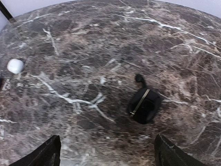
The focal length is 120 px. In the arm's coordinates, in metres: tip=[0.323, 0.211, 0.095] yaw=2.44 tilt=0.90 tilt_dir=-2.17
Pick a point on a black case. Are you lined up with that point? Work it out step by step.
Black case: at (143, 105)
Going straight down, the gripper lands at: (115, 140)
Error right in the image: about 0.043 m
Error up in the image: about 0.048 m
Image right, in the arm's axes = (cos(yaw), sin(yaw)) = (cos(2.44), sin(2.44)) = (-0.764, 0.645)
Image up, in the arm's axes = (-sin(yaw), cos(yaw)) = (-0.645, -0.764)
Move = error right * image right + error up * image up = 0.043 * (-0.764, 0.645) + 0.048 * (-0.645, -0.764) = (-0.064, -0.009) m
Goal = tip + move = (0.323, 0.211) + (-0.064, -0.009) = (0.259, 0.202) m
Length of the move = sqrt((-0.064)^2 + (-0.009)^2) = 0.065 m
Lined up (within 0.02 m)? 0.065 >= 0.02, so no
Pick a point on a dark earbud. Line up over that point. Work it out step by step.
Dark earbud: at (139, 78)
Going straight down, the gripper lands at: (115, 140)
Error right in the image: about 0.044 m
Error up in the image: about 0.099 m
Image right, in the arm's axes = (cos(yaw), sin(yaw)) = (cos(2.44), sin(2.44)) = (-0.764, 0.645)
Image up, in the arm's axes = (-sin(yaw), cos(yaw)) = (-0.645, -0.764)
Move = error right * image right + error up * image up = 0.044 * (-0.764, 0.645) + 0.099 * (-0.645, -0.764) = (-0.097, -0.047) m
Goal = tip + move = (0.323, 0.211) + (-0.097, -0.047) = (0.226, 0.164) m
Length of the move = sqrt((-0.097)^2 + (-0.047)^2) = 0.108 m
Lined up before moving (within 0.02 m)? 0.108 >= 0.02, so no
